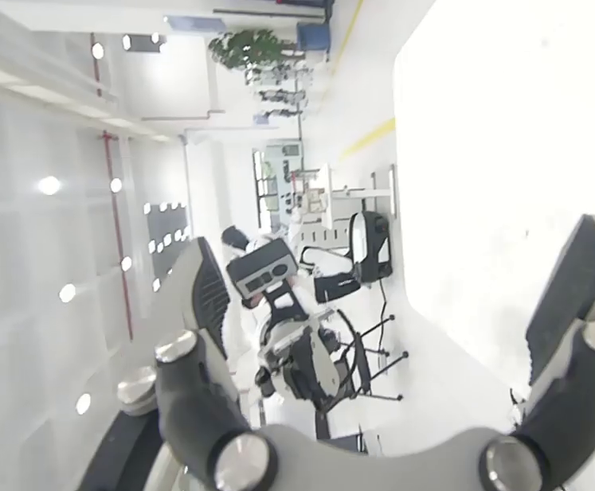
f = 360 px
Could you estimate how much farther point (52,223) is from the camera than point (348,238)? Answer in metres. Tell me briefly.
Roughly 2.14 m.

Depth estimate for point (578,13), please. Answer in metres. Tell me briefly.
0.25 m from the camera.

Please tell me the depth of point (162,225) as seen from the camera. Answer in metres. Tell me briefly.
Estimated at 7.35 m.

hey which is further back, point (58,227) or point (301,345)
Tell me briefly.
Point (58,227).

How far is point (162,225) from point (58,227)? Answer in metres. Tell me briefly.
Around 1.61 m.

